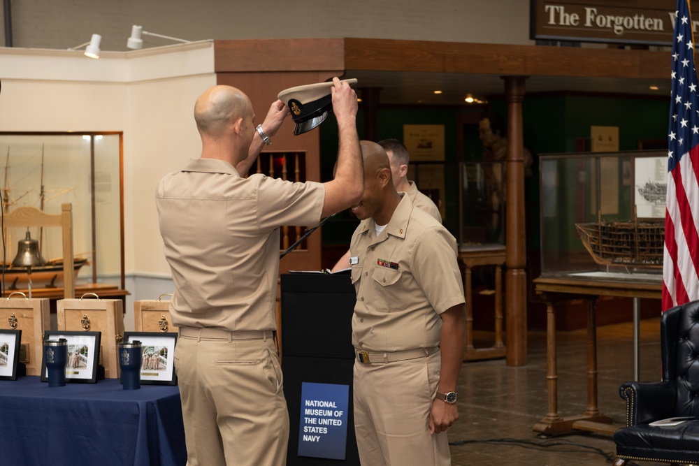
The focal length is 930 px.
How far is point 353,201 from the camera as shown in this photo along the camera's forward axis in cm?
267

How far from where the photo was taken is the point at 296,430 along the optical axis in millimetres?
4090

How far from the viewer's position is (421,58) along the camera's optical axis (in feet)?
25.6

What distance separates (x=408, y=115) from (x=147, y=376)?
29.3 ft

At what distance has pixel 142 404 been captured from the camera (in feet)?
10.5

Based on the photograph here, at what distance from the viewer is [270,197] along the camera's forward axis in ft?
8.48

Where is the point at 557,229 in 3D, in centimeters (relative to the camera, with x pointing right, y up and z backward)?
(137, 2, -614)

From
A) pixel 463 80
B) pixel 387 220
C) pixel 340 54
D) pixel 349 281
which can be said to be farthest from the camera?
pixel 463 80

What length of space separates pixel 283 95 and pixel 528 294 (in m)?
8.92

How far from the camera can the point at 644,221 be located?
5.66 metres

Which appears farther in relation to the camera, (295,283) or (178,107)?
(178,107)

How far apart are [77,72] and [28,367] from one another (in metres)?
4.51

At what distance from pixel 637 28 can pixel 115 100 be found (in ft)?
16.0

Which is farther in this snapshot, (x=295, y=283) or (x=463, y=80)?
(x=463, y=80)

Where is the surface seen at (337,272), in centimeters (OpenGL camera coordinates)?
(-5, -17, -403)

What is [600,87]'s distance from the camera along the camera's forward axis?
34.3 ft

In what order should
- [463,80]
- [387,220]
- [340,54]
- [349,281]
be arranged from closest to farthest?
[387,220], [349,281], [340,54], [463,80]

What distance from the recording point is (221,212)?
2.60m

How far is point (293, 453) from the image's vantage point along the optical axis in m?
4.05

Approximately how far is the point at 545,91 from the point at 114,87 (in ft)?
17.8

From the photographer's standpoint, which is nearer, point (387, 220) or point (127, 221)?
point (387, 220)

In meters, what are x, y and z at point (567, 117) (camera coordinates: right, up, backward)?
(2.64, 1.40, -11.22)

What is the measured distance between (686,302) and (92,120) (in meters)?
5.11
